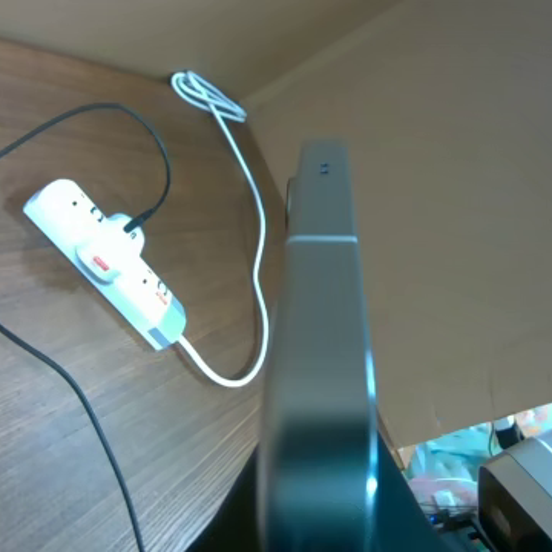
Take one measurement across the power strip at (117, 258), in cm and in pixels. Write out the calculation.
Real span ≈ 20.5 cm
Edge pixels: (48, 184), (183, 328)
Apparent span = √((183 - 48)² + (328 - 184)²) = 197 px
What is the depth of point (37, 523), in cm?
37.9
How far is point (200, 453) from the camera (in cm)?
55.5
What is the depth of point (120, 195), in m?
0.603
